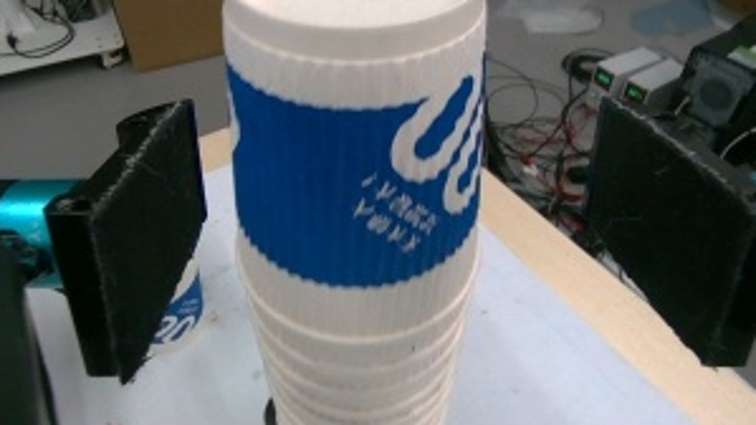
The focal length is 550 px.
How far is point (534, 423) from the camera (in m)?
0.395
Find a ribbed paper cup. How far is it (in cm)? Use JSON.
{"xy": [352, 13], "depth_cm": 10.8}
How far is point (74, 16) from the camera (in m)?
2.021
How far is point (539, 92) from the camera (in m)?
1.834
